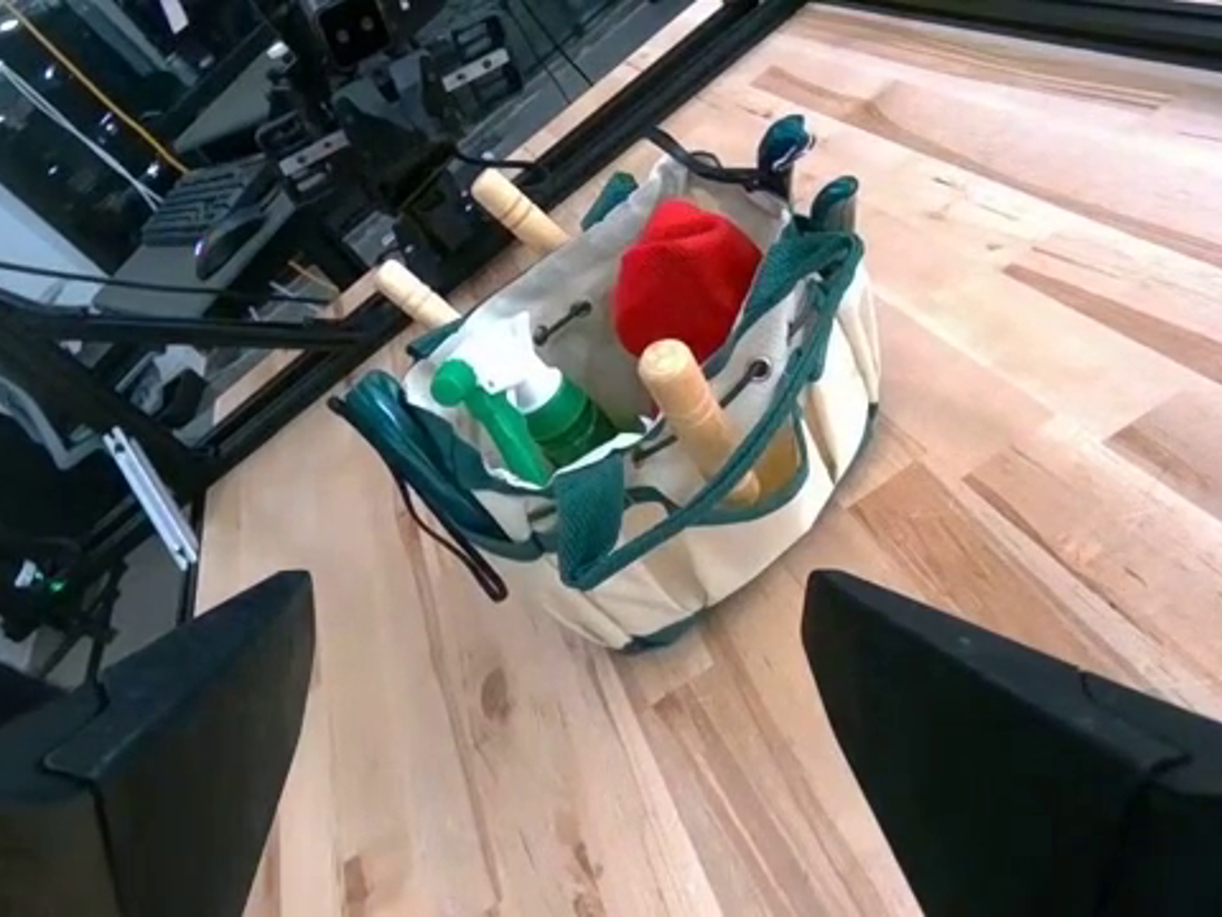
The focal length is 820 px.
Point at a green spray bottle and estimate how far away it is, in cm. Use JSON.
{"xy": [535, 411], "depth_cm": 35.9}
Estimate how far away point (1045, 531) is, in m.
0.317
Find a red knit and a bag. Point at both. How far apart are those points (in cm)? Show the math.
Red knit: pixel (693, 258), depth ≈ 30.1 cm
Bag: pixel (619, 548), depth ≈ 28.5 cm
Difference in the image plane ≈ 10.9 cm
Depth difference = 30.1 − 28.5 = 1.6 cm
Distance = √(difference in the image plane² + depth difference²) = √(10.9² + 1.6²) = 11.0 cm
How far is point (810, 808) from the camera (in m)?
0.307
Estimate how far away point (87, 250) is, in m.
3.578
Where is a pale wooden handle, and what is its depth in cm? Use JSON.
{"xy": [398, 284], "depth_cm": 44.4}
